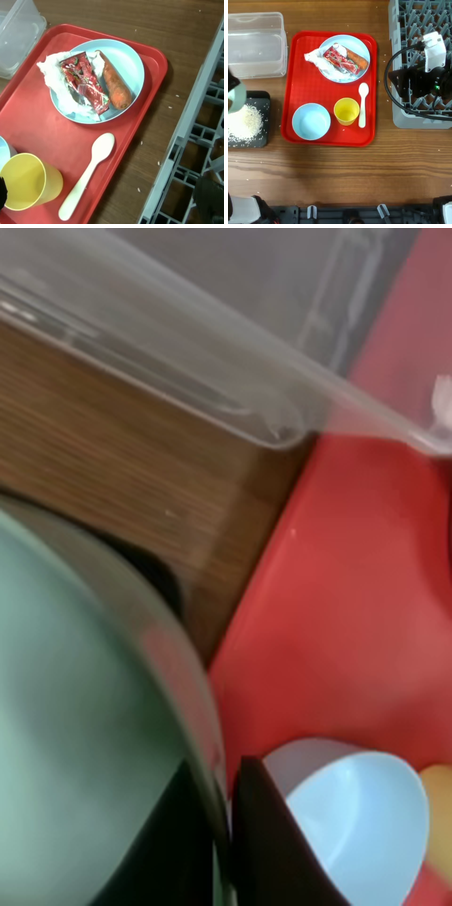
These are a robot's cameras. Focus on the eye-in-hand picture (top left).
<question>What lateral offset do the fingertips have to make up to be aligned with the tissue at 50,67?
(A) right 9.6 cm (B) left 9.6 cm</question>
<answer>B</answer>
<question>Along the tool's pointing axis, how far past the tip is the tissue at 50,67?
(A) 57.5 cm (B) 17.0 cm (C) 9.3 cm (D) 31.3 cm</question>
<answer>D</answer>
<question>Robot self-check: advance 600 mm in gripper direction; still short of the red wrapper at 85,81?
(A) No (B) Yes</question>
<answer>A</answer>
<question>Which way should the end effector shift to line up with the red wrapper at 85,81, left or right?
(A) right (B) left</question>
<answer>B</answer>
